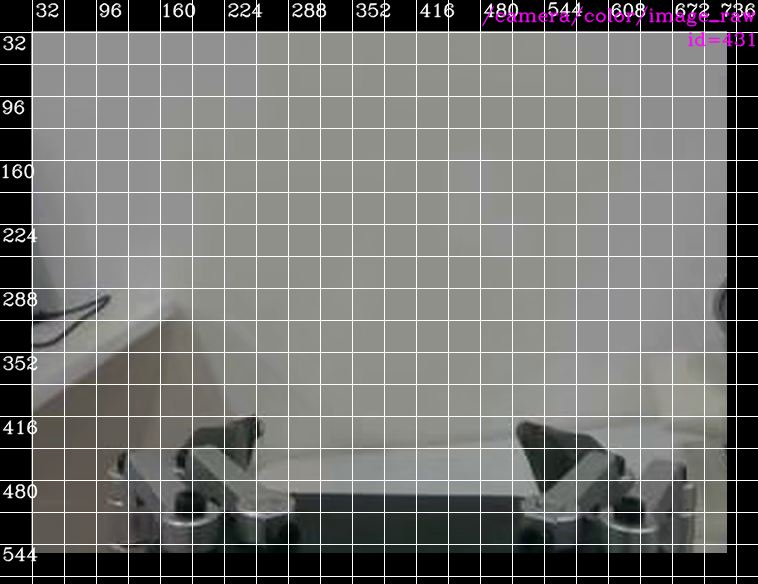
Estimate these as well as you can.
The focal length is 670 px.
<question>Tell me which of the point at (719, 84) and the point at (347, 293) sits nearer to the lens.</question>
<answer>the point at (719, 84)</answer>
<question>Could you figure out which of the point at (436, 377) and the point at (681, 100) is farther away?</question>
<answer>the point at (436, 377)</answer>
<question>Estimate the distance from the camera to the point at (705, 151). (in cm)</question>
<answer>61.9 cm</answer>
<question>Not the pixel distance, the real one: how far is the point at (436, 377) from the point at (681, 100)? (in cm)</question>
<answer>36.2 cm</answer>
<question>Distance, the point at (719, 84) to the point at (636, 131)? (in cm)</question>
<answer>8.0 cm</answer>
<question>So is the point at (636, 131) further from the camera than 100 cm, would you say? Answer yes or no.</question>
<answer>no</answer>
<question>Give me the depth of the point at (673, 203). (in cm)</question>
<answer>63.5 cm</answer>
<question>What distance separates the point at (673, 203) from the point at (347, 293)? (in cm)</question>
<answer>33.6 cm</answer>
